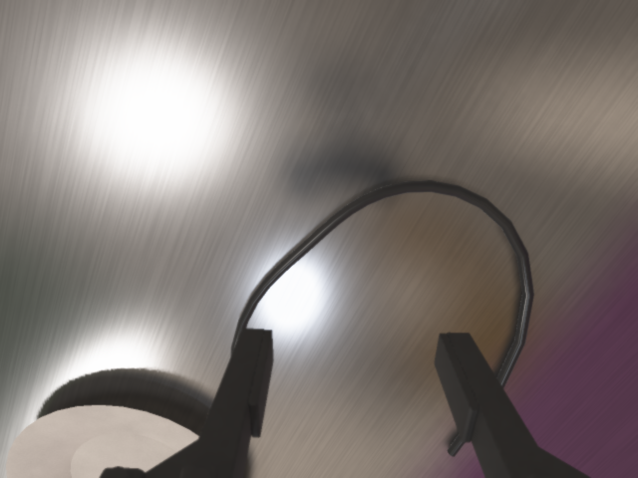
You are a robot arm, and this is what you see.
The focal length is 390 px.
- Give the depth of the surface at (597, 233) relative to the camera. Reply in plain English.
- In camera coordinates, the surface at (597, 233) has a depth of 19.1 cm.
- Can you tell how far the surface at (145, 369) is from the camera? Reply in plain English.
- Along the camera's viewing axis, the surface at (145, 369) is 23.2 cm out.
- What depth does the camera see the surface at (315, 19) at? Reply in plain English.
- The surface at (315, 19) appears at a camera distance of 16.1 cm.
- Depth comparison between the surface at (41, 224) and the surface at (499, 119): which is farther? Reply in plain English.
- For the surface at (41, 224) versus the surface at (499, 119), the deeper object is the surface at (41, 224).
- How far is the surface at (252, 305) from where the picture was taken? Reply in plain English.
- The z-distance from the camera to the surface at (252, 305) is 20.6 cm.
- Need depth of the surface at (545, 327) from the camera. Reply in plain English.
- Relative to the camera, the surface at (545, 327) sits at a depth of 21.2 cm.
